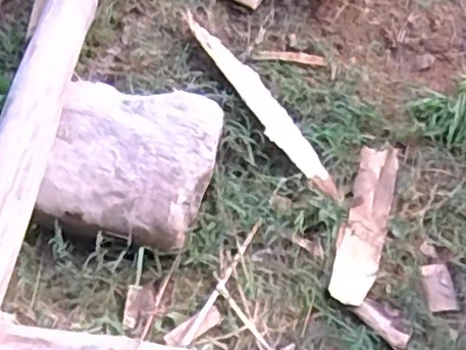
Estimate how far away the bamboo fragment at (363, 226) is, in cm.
79.0
